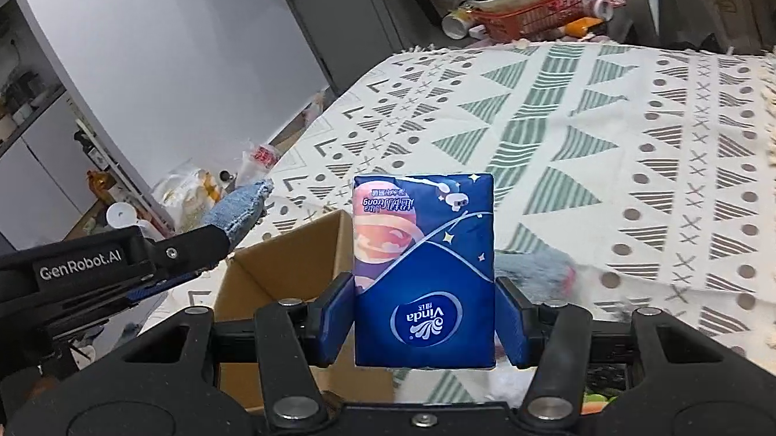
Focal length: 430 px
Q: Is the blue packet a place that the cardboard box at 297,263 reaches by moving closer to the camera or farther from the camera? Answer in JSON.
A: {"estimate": "closer"}
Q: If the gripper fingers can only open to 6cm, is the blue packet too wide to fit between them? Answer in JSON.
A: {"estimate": false}
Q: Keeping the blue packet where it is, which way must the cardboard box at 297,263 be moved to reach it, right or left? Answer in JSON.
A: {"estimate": "right"}
